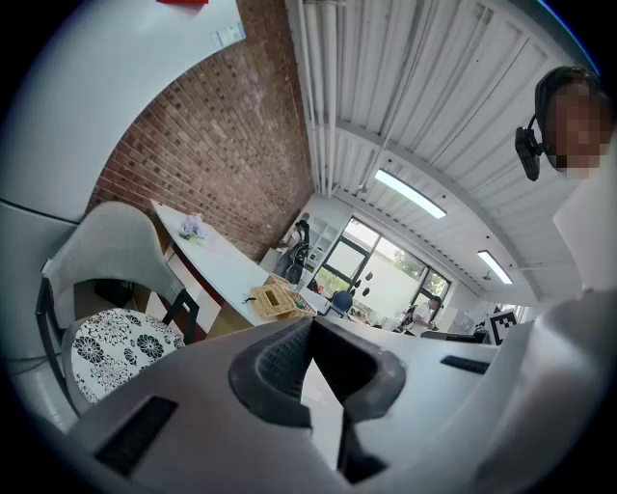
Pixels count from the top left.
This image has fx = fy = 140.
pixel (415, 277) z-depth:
138 inches
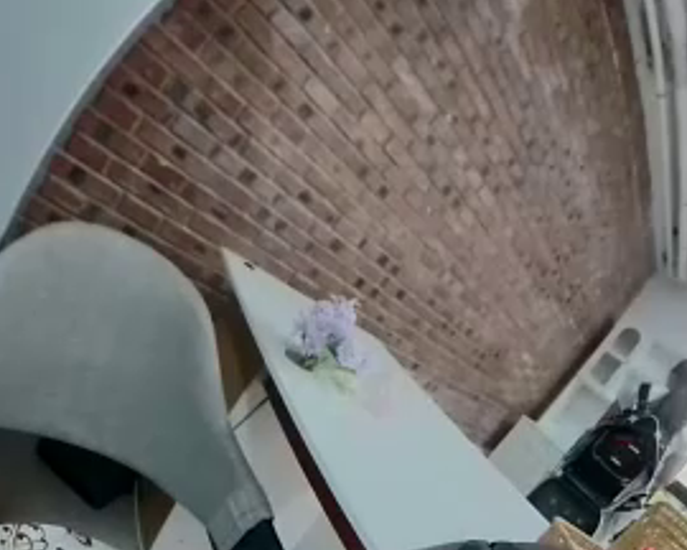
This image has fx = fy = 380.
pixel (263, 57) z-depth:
40 inches
